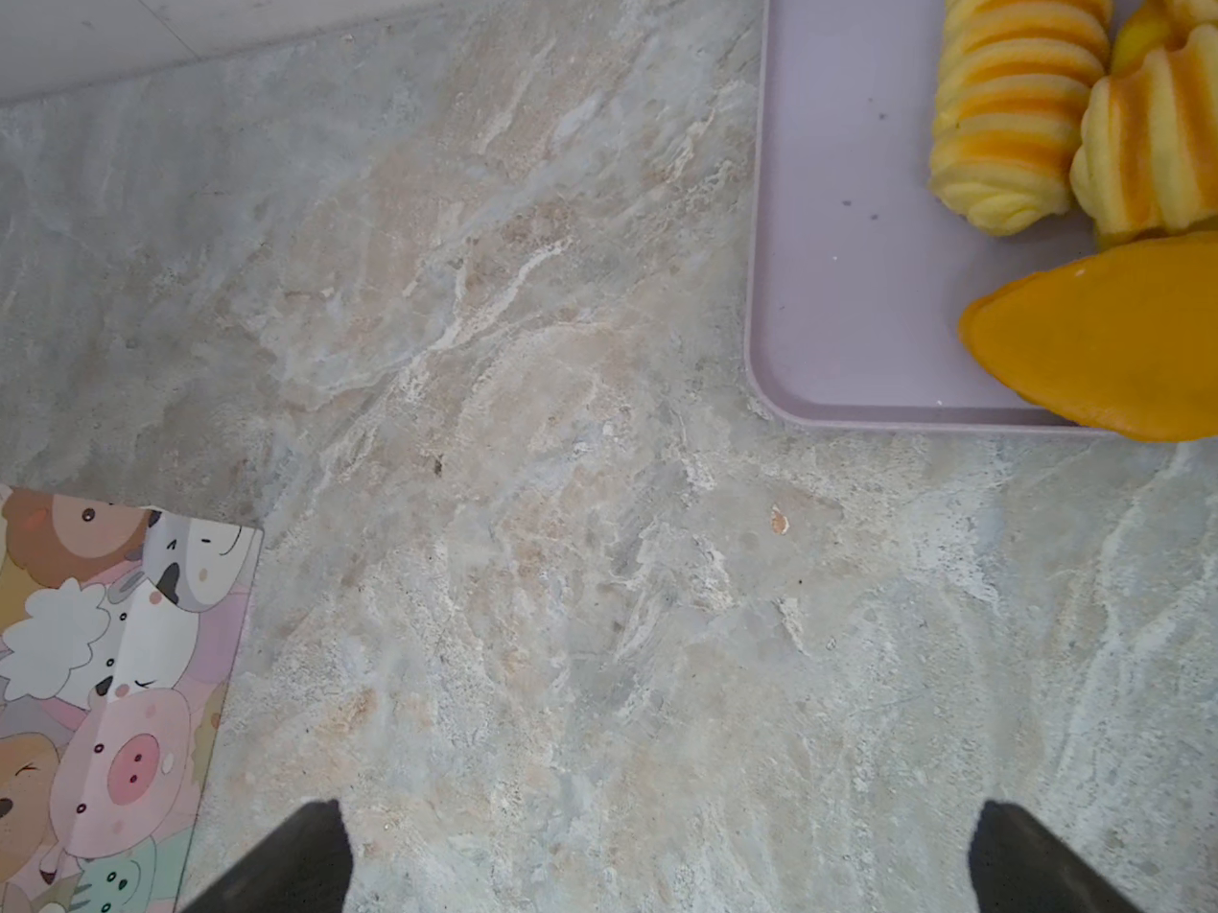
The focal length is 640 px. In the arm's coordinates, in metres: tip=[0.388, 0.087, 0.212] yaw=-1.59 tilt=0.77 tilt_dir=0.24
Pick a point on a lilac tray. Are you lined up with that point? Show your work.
Lilac tray: at (869, 266)
Where the gripper would land if lowered straight down: (755, 726)
Offset right in the picture ≈ 0.063 m
Offset up in the picture ≈ 0.192 m
Picture right, in the arm's axes = (cos(yaw), sin(yaw)) = (cos(-1.59), sin(-1.59)) = (-0.019, -1.000)
Picture up, in the arm's axes = (-sin(yaw), cos(yaw)) = (1.000, -0.019)
Move = offset right · picture right + offset up · picture up = 0.063 · (-0.019, -1.000) + 0.192 · (1.000, -0.019) = (0.191, -0.067) m
Goal = tip + move = (0.388, 0.087) + (0.191, -0.067) = (0.579, 0.020) m
Distance to move = √(0.191² + (-0.067)²) = 0.202 m
Lined up (within 0.02 m)? 0.202 ≥ 0.02, so no
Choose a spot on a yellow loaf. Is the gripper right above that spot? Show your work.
Yellow loaf: at (1028, 13)
Where the gripper would land if lowered straight down: (755, 726)
Offset right in the picture ≈ 0.130 m
Offset up in the picture ≈ 0.266 m
Picture right, in the arm's axes = (cos(yaw), sin(yaw)) = (cos(-1.59), sin(-1.59)) = (-0.019, -1.000)
Picture up, in the arm's axes = (-sin(yaw), cos(yaw)) = (1.000, -0.019)
Move = offset right · picture right + offset up · picture up = 0.130 · (-0.019, -1.000) + 0.266 · (1.000, -0.019) = (0.264, -0.135) m
Goal = tip + move = (0.388, 0.087) + (0.264, -0.135) = (0.652, -0.048) m
Distance to move = √(0.264² + (-0.135)²) = 0.297 m
Lined up (within 0.02 m)? 0.297 ≥ 0.02, so no
